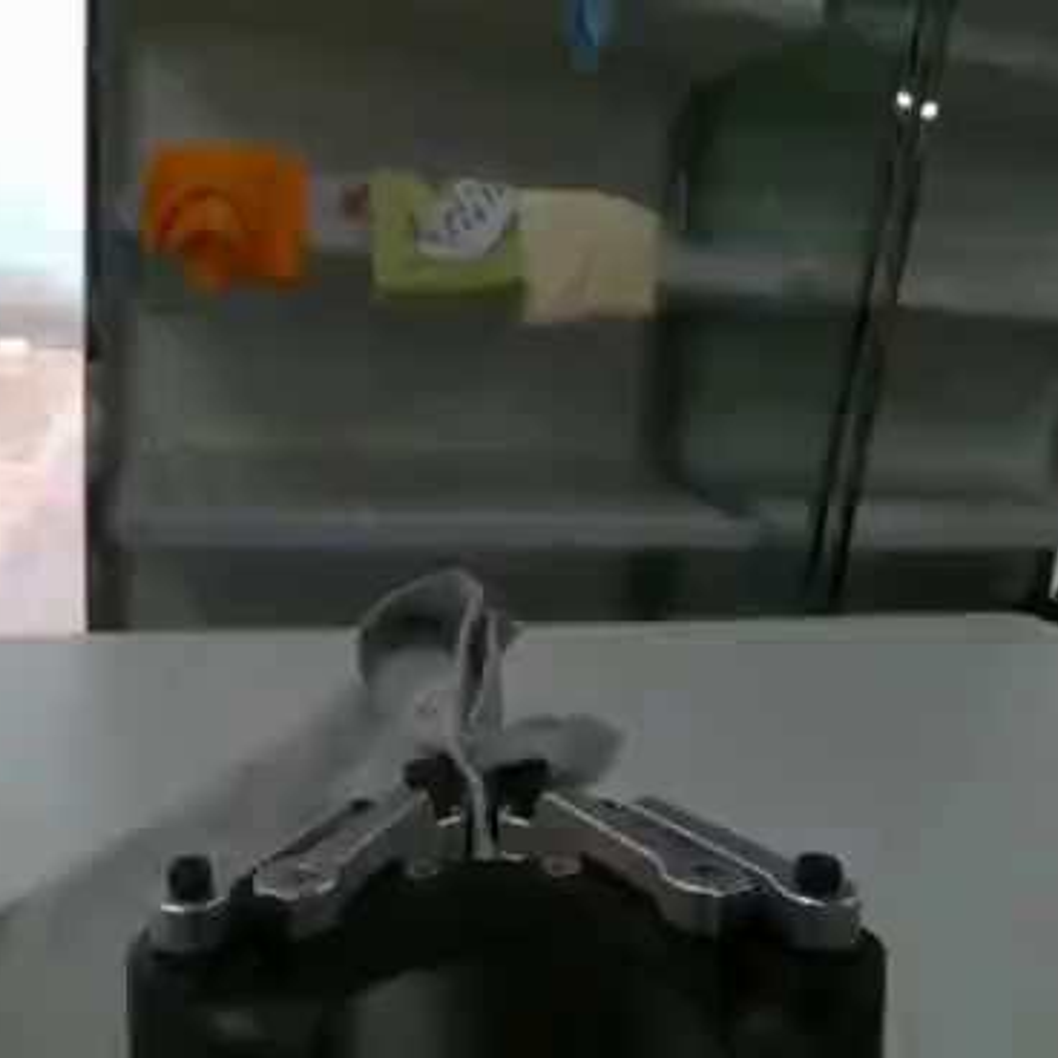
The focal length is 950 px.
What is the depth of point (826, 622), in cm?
78.3
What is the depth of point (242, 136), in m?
1.442
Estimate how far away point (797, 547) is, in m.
1.334
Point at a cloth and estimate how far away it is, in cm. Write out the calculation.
Pixel: (225, 194)
Edge pixels: (145, 217), (306, 217)
Size in the image = 306 - 145 = 161 px
Physical size ~ 18.0 cm
Distance from the camera = focal length * physical size / size in the image = 950 * 18.0 / 161 = 106.2 cm
